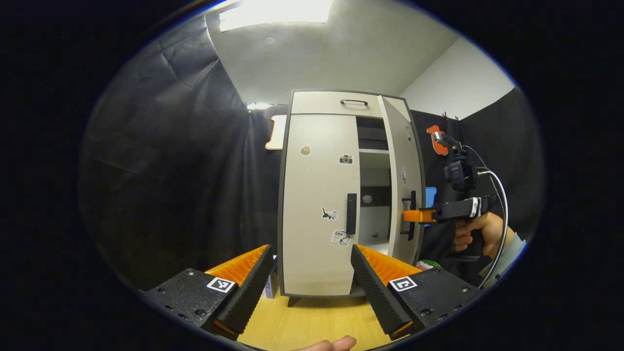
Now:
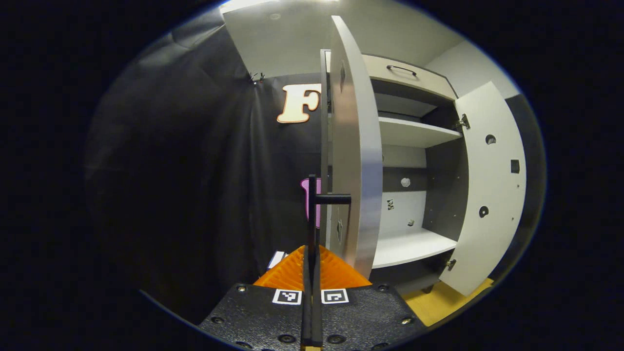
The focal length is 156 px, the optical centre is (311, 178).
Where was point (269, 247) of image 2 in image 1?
hidden
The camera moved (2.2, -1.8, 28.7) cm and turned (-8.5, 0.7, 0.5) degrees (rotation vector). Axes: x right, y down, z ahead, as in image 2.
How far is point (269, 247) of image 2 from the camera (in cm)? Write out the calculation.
Match in image 1: hidden, so can't triangulate
Depth by eye ≈ 73.1 cm
